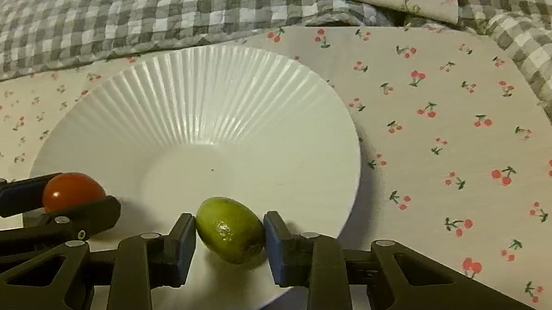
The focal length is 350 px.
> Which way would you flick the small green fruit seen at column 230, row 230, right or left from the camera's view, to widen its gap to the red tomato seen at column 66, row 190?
right
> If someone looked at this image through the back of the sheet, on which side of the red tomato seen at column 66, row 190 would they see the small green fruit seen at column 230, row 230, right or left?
left
